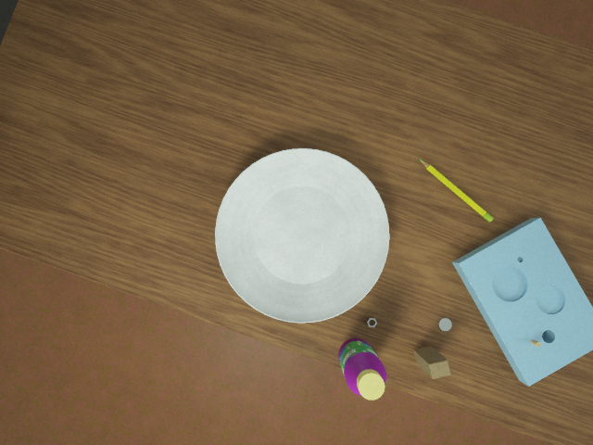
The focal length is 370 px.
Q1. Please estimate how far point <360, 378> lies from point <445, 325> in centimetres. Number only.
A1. 18

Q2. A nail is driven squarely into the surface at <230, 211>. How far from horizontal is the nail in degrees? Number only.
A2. 57

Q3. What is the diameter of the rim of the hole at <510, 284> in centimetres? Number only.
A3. 5

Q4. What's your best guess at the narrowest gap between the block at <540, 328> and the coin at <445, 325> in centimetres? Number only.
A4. 4

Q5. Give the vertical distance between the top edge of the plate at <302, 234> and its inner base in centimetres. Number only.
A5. 3

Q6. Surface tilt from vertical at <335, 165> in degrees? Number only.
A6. 56

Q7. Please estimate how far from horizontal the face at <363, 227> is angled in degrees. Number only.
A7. 27

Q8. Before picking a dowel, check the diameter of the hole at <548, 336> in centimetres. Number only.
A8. 2

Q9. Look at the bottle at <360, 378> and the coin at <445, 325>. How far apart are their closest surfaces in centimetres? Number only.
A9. 10

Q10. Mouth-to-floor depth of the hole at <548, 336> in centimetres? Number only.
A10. 2

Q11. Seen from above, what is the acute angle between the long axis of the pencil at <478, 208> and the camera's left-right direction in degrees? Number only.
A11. 41

